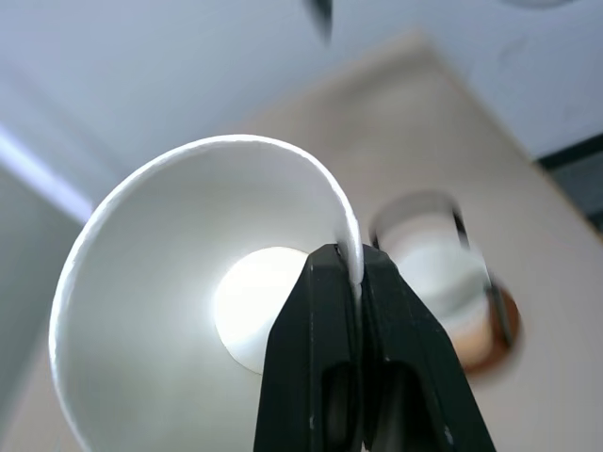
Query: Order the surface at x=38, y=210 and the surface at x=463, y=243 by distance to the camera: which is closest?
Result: the surface at x=463, y=243
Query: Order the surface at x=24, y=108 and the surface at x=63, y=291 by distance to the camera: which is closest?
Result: the surface at x=63, y=291
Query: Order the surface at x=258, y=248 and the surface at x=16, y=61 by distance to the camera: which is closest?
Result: the surface at x=258, y=248
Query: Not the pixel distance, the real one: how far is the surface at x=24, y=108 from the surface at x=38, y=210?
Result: roughly 24.9 cm
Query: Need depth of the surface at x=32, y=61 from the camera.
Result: roughly 82.1 cm
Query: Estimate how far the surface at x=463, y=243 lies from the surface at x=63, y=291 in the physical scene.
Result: roughly 23.7 cm
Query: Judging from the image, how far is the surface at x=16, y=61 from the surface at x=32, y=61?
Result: roughly 3.5 cm
